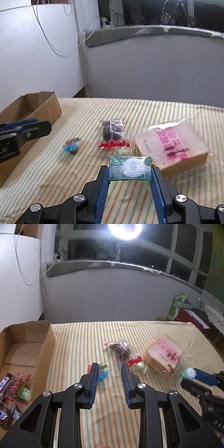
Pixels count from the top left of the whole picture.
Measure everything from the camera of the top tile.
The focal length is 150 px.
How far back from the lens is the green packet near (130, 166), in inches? 4.4
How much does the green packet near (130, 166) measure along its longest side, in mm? 32
